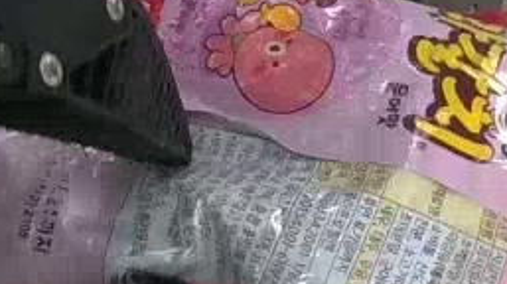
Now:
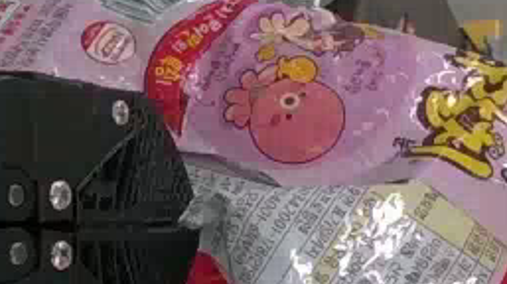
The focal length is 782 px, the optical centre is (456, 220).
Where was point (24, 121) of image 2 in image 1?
on the gripper
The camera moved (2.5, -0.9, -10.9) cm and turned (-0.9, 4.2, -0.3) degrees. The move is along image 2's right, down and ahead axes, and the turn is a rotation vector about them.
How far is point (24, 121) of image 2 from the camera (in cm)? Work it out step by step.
Same point in image 1: it moves with the camera, so can't triangulate
Estimated depth ~ 11.9 cm
